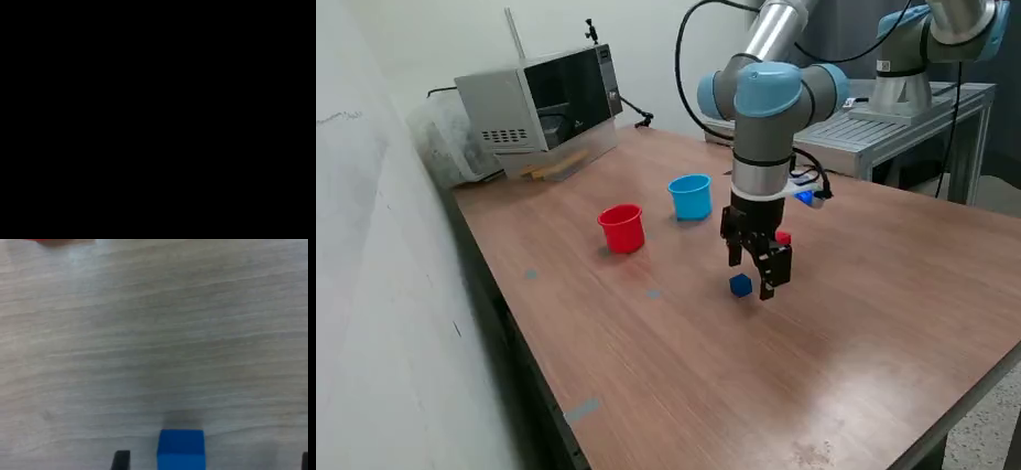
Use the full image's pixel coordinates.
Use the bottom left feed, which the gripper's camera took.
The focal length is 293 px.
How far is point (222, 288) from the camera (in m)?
0.15
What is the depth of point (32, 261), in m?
0.16
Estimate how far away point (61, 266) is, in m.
0.16
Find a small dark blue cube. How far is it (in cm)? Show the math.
Pixel: (181, 448)
Edge pixels: (157, 449), (204, 449)
Size in pixels = 204 − 157 = 47 px
Physical size ≈ 2.5 cm
Depth = focal length × physical size / size in pixels = 293 × 2.5 / 47 = 15.6 cm
